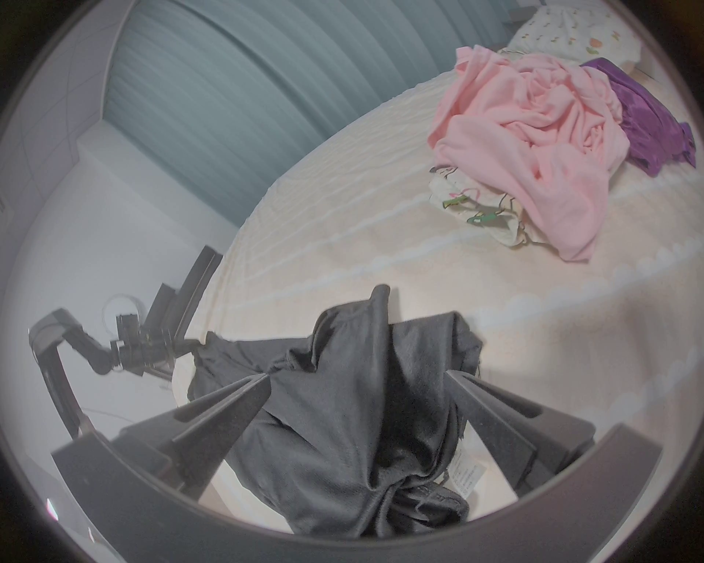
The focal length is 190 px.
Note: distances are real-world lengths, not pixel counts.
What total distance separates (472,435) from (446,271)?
0.12 meters

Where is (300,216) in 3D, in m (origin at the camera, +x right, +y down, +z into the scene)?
(-0.122, -0.159, 0.435)

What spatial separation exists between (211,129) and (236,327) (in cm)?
188.1

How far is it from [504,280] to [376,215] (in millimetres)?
177

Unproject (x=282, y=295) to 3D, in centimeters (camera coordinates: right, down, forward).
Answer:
(-11.1, 2.2, 29.6)

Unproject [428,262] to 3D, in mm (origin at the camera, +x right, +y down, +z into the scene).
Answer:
(69, -17, 161)

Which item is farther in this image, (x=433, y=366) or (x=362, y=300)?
(x=362, y=300)

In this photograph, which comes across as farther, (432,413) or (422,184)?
(422,184)

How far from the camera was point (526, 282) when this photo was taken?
102mm

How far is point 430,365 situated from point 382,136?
52.9 cm

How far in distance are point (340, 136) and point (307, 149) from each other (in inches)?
28.01

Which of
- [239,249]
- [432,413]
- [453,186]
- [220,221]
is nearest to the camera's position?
[432,413]

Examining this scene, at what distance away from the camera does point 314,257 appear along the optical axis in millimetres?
292

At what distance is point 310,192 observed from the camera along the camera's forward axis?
0.50 meters

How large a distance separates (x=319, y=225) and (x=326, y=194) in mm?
117

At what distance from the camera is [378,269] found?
0.20 metres

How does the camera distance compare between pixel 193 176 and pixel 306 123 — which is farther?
pixel 193 176

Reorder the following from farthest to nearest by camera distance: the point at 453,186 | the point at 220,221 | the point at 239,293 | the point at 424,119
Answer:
the point at 220,221
the point at 239,293
the point at 424,119
the point at 453,186

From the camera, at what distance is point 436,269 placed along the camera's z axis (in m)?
0.15

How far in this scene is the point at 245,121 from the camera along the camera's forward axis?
1104 mm

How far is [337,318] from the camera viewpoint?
18.4cm

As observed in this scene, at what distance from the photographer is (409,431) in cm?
9.7

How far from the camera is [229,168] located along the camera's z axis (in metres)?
1.50
